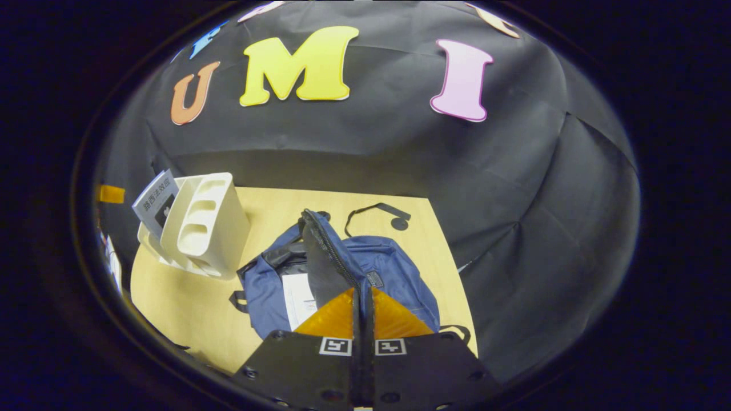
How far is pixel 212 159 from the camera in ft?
1.702

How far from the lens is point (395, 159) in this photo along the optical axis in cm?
54.2

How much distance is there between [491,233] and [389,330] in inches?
32.03

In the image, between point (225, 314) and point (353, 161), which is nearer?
point (225, 314)

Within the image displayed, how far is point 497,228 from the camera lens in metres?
0.648

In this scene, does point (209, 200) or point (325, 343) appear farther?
point (209, 200)

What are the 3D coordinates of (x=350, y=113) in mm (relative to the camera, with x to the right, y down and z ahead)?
(-26, -336, 432)

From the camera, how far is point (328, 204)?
2.052ft

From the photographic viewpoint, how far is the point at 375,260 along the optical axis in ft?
1.323

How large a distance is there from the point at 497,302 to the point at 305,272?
89.1 centimetres

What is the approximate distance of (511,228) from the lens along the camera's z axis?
0.620 metres

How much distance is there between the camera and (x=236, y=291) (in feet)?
1.181

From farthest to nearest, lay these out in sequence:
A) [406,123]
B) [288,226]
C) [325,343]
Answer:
1. [288,226]
2. [406,123]
3. [325,343]

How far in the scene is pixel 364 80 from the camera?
0.354 metres

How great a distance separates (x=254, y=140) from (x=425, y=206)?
0.657m

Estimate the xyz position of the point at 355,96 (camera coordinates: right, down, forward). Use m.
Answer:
(-0.013, -0.379, 0.394)

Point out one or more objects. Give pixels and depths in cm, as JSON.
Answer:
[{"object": "soft blue schoolbag", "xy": [394, 274], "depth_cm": 38.3}]

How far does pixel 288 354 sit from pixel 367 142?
0.547m
